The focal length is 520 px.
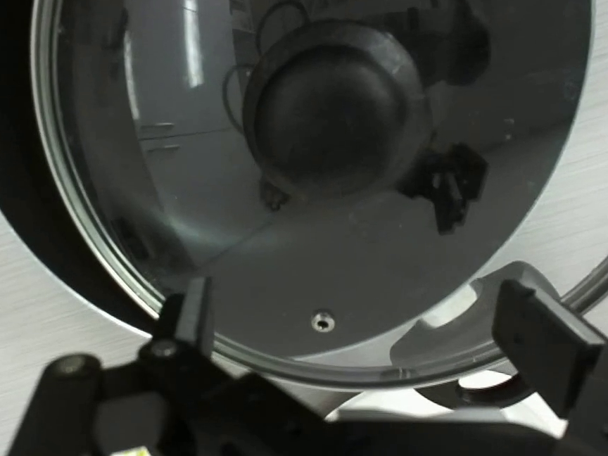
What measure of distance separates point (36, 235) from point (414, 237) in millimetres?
163

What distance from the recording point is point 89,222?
22.9 centimetres

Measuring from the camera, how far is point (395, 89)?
0.494ft

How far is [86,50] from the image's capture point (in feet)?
0.740

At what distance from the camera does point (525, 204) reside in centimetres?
22.2

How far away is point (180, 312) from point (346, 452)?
67 mm

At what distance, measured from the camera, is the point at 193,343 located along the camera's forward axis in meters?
0.119

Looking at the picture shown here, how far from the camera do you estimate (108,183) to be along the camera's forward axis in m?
0.248

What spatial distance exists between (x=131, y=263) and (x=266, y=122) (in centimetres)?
11.7

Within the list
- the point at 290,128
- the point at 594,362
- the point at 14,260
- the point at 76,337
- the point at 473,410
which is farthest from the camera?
the point at 76,337

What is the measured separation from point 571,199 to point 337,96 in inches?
10.45

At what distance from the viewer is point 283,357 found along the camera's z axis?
0.226 metres

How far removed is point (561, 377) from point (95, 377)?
0.363 feet

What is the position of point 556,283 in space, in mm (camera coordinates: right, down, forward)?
(176, 39, 379)

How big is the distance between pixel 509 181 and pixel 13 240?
0.917ft

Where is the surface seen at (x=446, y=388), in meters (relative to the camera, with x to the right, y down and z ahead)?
(0.070, 0.079, 0.260)

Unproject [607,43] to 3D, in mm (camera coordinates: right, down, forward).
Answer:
(175, -107, 321)

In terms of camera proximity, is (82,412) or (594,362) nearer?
(82,412)

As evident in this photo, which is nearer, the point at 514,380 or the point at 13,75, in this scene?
the point at 13,75

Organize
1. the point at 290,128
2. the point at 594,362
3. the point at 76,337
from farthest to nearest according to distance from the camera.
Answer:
the point at 76,337
the point at 290,128
the point at 594,362

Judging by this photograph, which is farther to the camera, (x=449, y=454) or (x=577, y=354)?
(x=577, y=354)

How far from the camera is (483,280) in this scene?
0.249m

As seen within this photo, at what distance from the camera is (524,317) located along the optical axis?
0.148 meters
